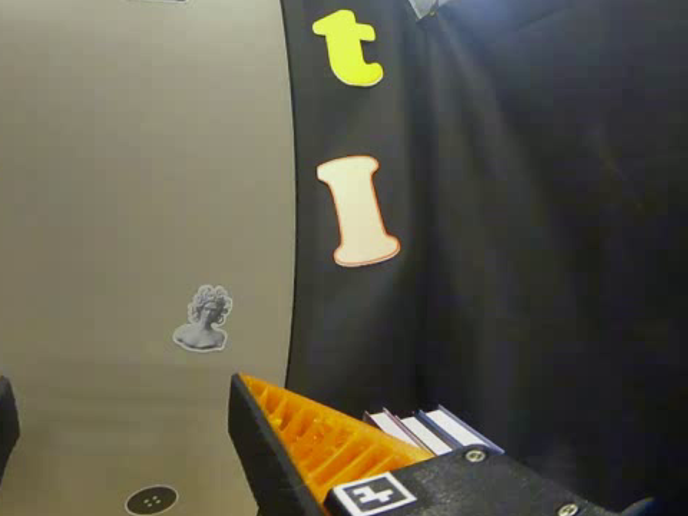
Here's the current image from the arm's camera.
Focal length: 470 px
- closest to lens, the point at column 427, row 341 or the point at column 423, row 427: The point at column 423, row 427.
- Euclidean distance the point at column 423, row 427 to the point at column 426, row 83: 103.9 cm.
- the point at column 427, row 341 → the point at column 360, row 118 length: 64.6 cm.
